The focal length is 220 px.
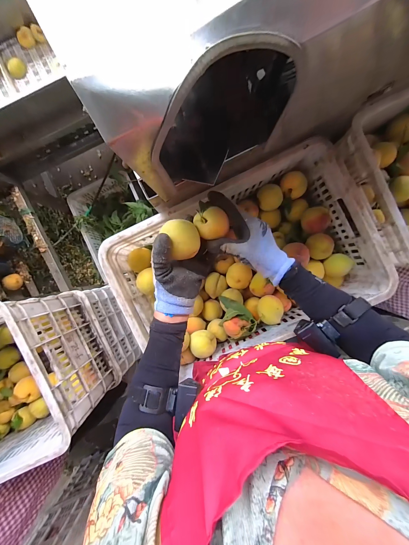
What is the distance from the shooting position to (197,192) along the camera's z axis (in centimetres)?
41.5

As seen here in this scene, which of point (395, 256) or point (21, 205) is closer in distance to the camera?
point (395, 256)

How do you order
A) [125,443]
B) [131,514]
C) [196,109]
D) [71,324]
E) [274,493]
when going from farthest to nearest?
[71,324], [196,109], [125,443], [131,514], [274,493]

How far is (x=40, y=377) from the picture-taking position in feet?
1.517

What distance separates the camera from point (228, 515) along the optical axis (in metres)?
0.158

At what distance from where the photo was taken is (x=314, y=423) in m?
0.197

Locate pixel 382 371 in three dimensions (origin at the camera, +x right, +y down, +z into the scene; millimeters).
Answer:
(214, 119, 266)

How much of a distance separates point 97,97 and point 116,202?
1296mm

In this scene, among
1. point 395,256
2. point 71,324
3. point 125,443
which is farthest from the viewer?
point 71,324

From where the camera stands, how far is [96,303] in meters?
0.802

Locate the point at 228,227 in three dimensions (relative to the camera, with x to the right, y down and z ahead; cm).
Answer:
(4.0, -7.6, 37.2)

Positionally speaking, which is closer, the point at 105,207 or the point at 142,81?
the point at 142,81

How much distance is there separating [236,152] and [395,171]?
42.7 centimetres

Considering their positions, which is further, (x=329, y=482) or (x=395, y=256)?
(x=395, y=256)

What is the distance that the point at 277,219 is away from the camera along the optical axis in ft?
1.889

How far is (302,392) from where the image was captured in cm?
22.6

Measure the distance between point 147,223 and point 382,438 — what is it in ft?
1.464

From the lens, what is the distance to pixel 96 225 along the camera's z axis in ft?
4.290

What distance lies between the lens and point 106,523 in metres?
0.201

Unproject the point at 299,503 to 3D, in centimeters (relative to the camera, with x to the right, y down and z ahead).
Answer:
(6.9, 16.8, 16.0)

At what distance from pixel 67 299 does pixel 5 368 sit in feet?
0.936

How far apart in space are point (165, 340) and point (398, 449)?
285 millimetres

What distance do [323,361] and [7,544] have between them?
0.857 m
